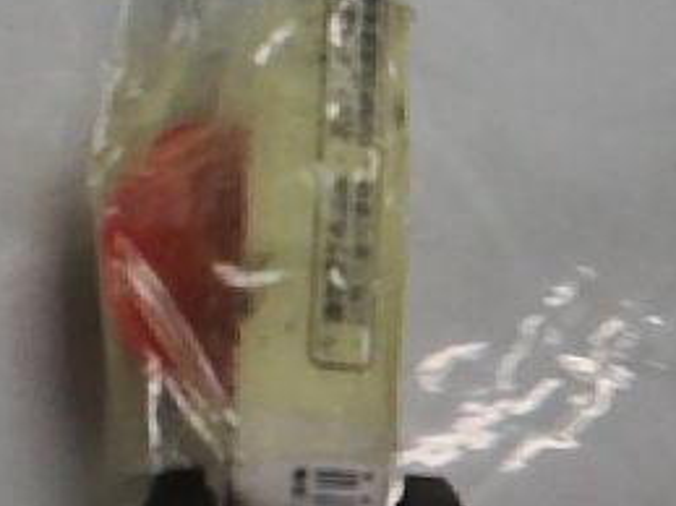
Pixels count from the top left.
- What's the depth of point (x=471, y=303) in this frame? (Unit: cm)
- 17 centimetres
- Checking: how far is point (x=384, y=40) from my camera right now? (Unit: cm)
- 11 centimetres
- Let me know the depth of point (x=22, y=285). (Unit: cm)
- 14 centimetres
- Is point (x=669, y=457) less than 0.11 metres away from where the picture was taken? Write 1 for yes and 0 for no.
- 0
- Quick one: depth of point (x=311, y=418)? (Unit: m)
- 0.10 metres
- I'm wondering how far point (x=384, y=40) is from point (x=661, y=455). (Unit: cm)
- 10 centimetres
